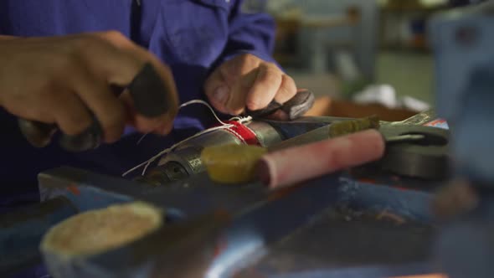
Tell me the actual length of the red tape on tool. Measure in millimeters. Roughly is fine. Just the number.
38
